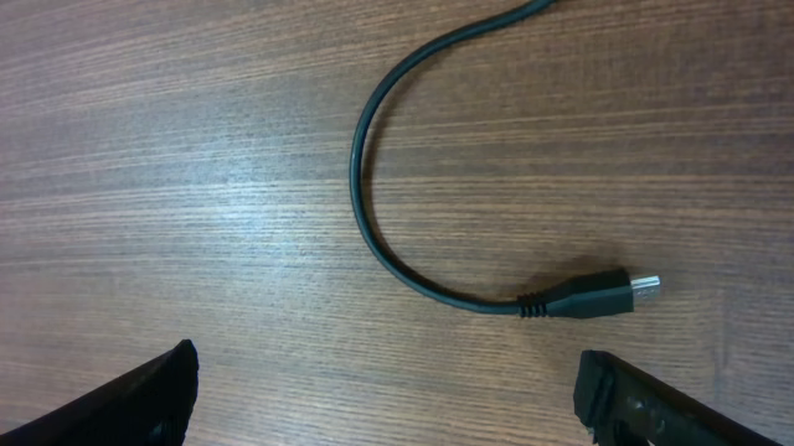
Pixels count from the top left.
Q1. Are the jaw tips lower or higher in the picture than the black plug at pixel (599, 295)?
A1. In the picture, the jaw tips appear lower than the black plug at pixel (599, 295).

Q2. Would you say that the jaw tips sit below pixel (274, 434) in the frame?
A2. No.

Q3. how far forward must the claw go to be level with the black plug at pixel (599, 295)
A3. 2.2 in more.

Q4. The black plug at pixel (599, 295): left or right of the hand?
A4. Should be right.

